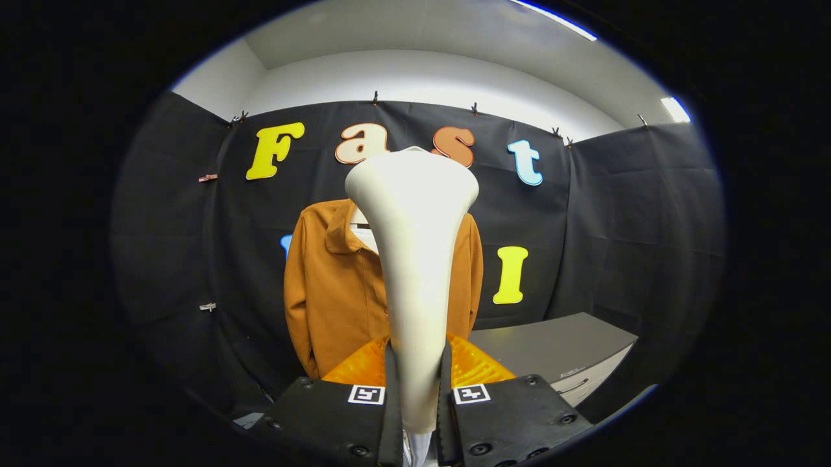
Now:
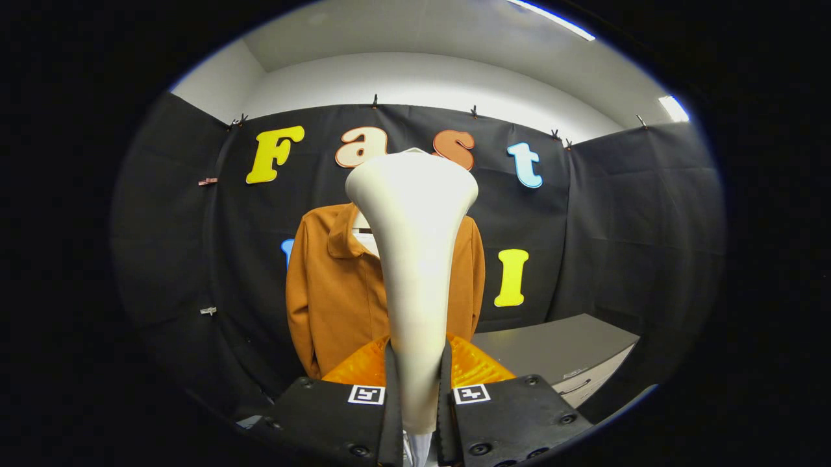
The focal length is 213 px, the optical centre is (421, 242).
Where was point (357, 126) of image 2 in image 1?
[357, 123]
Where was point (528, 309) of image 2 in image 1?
[526, 307]
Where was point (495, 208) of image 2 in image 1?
[494, 205]
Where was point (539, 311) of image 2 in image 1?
[538, 308]
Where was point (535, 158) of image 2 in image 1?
[535, 156]
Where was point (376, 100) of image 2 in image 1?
[377, 97]
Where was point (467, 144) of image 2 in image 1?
[467, 141]
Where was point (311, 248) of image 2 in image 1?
[309, 244]
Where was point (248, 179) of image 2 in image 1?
[248, 175]
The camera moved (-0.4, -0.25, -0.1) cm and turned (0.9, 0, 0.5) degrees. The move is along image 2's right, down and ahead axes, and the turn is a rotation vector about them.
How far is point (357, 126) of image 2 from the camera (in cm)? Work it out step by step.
Match in image 1: (357, 123)
Lens distortion: too large to triangulate
Depth by eye ≈ 79.1 cm
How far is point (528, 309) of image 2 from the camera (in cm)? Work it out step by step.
Match in image 1: (526, 307)
Lens distortion: too large to triangulate
Depth by eye ≈ 95.5 cm
